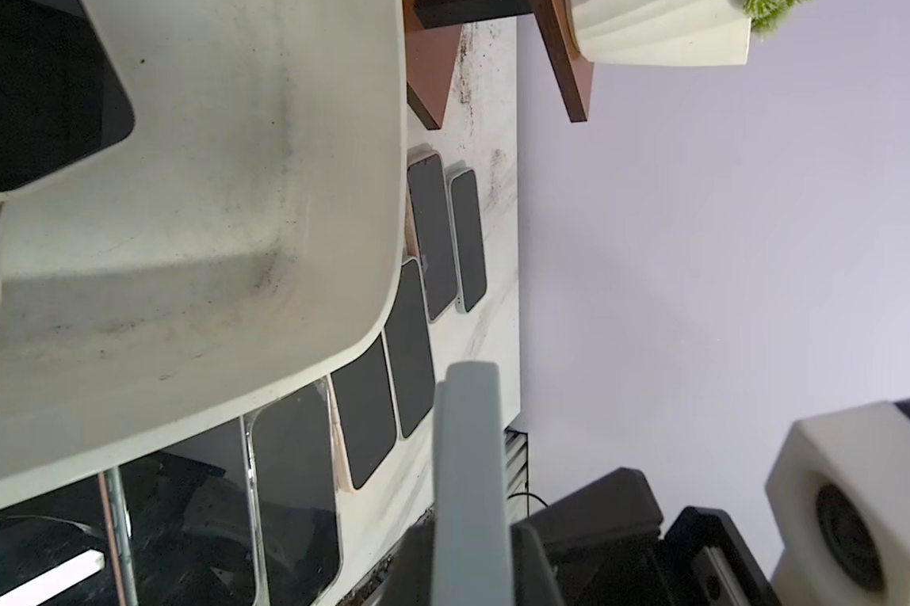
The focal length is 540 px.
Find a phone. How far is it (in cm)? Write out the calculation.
Pixel: (465, 181)
Edge pixels: (461, 170), (473, 307)
Span in pixels = sqrt((473 - 461)^2 + (307 - 170)^2) = 138 px
Real span ≈ 15.3 cm
Depth = focal length * real span / span in pixels = 540 * 15.3 / 138 = 59.9 cm
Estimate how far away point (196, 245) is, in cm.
30.1
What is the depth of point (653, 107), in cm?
74.2
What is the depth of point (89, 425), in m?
0.19
